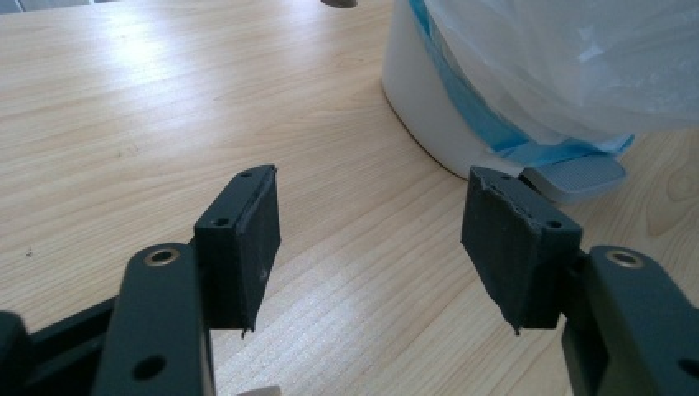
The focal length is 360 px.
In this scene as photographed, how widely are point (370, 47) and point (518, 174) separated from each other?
220mm

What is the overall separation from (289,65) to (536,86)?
236 mm

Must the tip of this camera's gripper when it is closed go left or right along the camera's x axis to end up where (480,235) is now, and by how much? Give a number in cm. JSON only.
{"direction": "right", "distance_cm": 2.7}

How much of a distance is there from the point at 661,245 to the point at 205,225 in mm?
309

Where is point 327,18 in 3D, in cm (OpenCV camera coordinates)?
(-2.6, -21.0, 41.8)

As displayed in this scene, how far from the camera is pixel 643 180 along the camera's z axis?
298 millimetres

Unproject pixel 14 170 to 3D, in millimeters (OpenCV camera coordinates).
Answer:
(-208, -17, 220)

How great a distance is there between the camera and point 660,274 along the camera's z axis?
65 mm

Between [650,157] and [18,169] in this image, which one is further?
[650,157]

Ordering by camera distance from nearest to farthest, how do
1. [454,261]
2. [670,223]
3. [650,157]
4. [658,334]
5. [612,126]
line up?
[658,334] < [612,126] < [454,261] < [670,223] < [650,157]

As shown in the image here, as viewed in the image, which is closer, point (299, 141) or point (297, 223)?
point (297, 223)

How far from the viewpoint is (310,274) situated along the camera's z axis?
202 mm

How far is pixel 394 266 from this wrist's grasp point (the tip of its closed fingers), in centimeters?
10.9

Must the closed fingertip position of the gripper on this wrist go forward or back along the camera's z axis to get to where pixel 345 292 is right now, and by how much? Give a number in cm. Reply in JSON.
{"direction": "forward", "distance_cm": 8.6}

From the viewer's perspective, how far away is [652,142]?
1.111 feet

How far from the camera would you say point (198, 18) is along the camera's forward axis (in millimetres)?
377

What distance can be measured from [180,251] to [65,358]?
25 millimetres

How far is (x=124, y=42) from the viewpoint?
33.0 centimetres

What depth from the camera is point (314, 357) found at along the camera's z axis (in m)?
0.173

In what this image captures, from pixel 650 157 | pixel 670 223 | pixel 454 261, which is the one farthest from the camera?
pixel 650 157

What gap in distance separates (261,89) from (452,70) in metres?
0.166

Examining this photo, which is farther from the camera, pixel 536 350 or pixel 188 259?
pixel 536 350

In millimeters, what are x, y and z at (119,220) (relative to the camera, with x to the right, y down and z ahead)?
(-134, 13, 207)

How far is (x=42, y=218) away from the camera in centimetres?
20.1

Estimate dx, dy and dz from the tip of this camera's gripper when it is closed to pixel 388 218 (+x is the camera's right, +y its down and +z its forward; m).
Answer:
(0.015, 0.011, 0.123)

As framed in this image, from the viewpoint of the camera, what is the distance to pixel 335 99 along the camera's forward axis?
313 millimetres

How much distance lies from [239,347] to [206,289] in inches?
4.26
